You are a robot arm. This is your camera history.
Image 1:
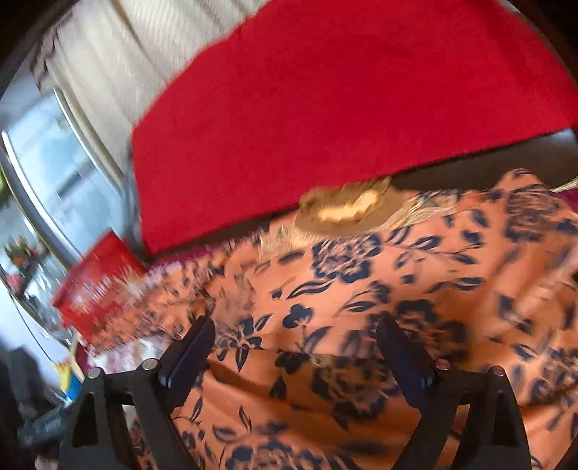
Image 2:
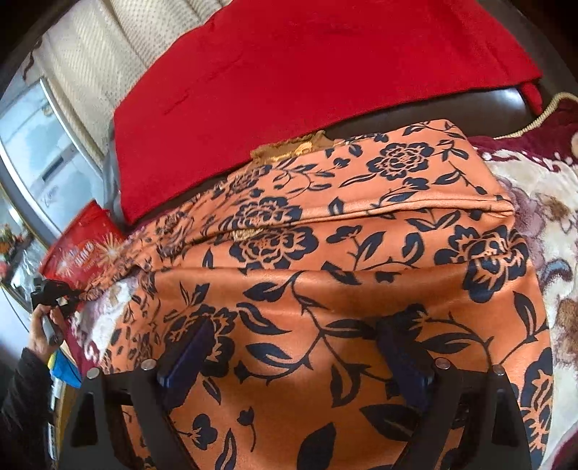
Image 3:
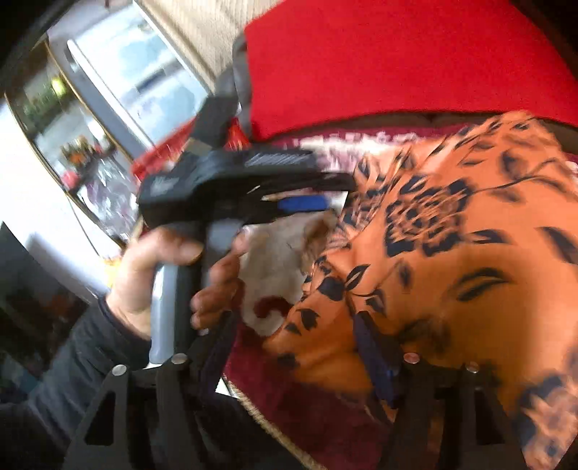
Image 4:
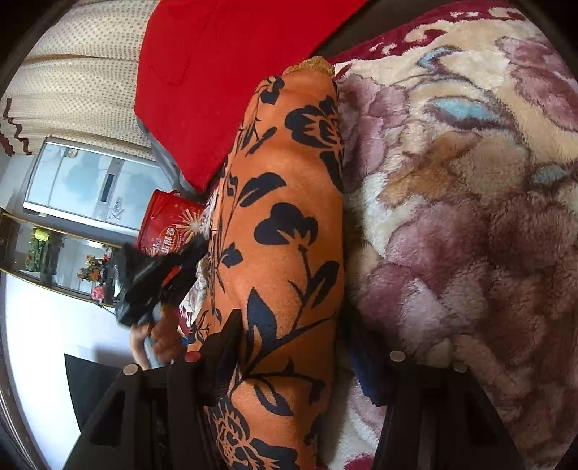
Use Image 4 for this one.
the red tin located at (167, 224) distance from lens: 64.0cm
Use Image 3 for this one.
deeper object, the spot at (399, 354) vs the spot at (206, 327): The spot at (206, 327)
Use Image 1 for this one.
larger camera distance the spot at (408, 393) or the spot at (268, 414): The spot at (268, 414)
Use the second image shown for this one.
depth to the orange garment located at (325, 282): 12.0cm
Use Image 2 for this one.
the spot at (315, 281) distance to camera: 12.2cm
